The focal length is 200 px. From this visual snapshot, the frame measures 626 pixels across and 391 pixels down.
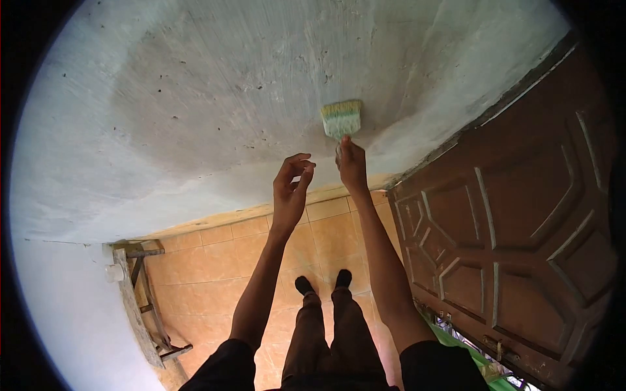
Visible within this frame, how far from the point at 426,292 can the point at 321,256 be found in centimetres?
76.0

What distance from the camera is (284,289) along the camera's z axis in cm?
134.6

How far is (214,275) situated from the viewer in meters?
1.400

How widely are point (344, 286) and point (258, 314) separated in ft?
3.518

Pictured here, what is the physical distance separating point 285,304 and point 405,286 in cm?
124.2

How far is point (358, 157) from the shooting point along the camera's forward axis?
411 millimetres

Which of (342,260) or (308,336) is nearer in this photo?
(308,336)

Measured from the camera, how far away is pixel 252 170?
54.1cm

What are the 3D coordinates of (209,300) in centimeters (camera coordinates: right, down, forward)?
(-91.9, 82.4, 137.8)

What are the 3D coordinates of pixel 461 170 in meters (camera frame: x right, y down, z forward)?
(0.506, -0.115, 0.569)

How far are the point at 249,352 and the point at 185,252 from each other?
1.524 meters

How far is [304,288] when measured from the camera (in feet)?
4.421

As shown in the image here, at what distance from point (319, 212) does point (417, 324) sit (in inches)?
44.70

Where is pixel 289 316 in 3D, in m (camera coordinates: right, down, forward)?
(-0.213, 0.852, 1.319)

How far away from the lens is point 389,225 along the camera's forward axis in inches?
57.34

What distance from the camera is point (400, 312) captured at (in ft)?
1.018

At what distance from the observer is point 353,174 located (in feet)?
1.323

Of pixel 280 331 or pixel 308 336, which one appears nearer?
pixel 308 336

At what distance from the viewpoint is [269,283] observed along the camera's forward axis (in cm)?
35.8

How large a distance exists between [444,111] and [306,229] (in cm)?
118.1
